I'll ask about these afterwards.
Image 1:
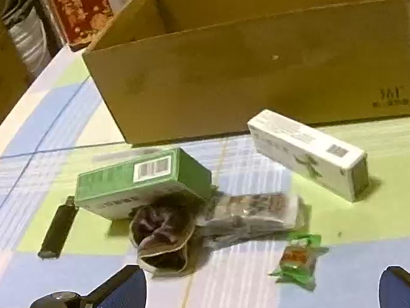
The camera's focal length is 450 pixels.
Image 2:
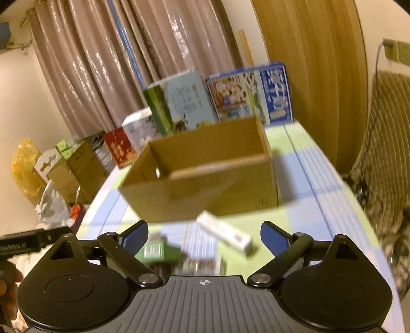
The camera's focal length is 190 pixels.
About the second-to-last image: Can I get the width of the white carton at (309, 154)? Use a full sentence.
From the image, the width of the white carton at (309, 154) is estimated at 1.7 in.

